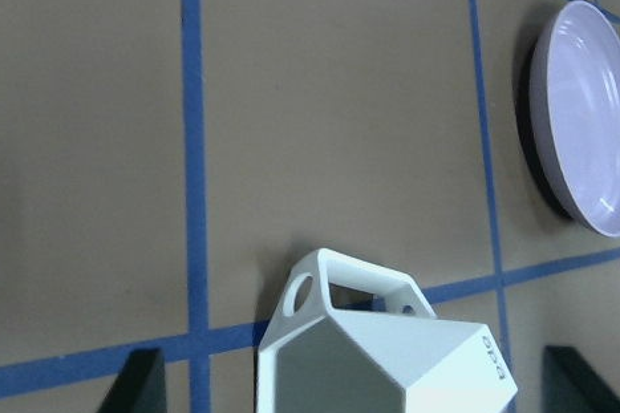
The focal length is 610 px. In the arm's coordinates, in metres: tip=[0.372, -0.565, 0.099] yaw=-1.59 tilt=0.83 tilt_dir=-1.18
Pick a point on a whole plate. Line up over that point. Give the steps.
Whole plate: at (588, 126)
Where the gripper would land: (146, 326)
Gap right in the picture ≈ 0.420 m
Gap up in the picture ≈ 0.134 m
Picture right, in the arm's axes = (cos(yaw), sin(yaw)) = (cos(-1.59), sin(-1.59)) = (-0.019, -1.000)
Picture up, in the arm's axes = (-sin(yaw), cos(yaw)) = (1.000, -0.019)
Move = gap right * picture right + gap up * picture up = 0.420 * (-0.019, -1.000) + 0.134 * (1.000, -0.019) = (0.126, -0.423) m
New position = tip + move = (0.372, -0.565) + (0.126, -0.423) = (0.498, -0.988) m
Distance to move = sqrt(0.126^2 + (-0.423)^2) = 0.441 m
Lined up before moving (within 0.02 m)? 0.441 >= 0.02, so no
